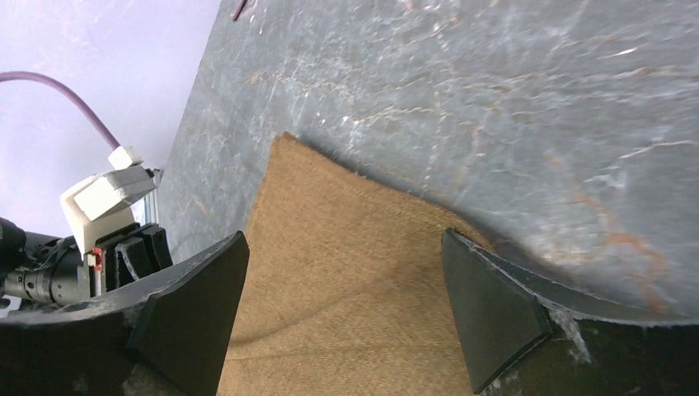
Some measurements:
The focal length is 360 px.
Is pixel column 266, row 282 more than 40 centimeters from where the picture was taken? no
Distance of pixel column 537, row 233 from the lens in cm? 12.9
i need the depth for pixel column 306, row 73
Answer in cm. 29.0
